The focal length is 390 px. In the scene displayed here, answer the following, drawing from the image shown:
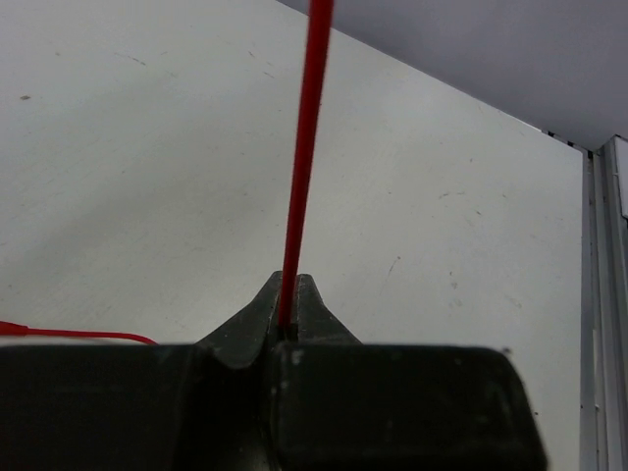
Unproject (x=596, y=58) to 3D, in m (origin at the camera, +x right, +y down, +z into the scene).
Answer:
(0.374, -0.234, 0.492)

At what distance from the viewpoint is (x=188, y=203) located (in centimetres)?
28.6

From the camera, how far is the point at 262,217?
29.5 cm

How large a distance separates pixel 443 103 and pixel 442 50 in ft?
0.442

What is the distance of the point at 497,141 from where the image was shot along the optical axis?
458mm

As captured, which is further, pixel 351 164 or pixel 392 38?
pixel 392 38

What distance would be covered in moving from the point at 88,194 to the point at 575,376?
37.0cm

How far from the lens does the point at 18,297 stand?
21.4 cm

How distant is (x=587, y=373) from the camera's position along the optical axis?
0.280m

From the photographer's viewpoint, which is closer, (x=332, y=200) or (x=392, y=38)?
(x=332, y=200)

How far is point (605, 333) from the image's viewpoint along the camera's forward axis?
319 mm

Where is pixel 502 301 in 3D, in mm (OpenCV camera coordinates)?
(155, 49, 301)

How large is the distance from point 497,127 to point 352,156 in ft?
0.764

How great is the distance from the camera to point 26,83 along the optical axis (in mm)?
323

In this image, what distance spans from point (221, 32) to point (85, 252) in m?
0.338

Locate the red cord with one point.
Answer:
(303,146)

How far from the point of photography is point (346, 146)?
0.378 meters

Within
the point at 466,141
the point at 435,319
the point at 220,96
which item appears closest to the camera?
the point at 435,319
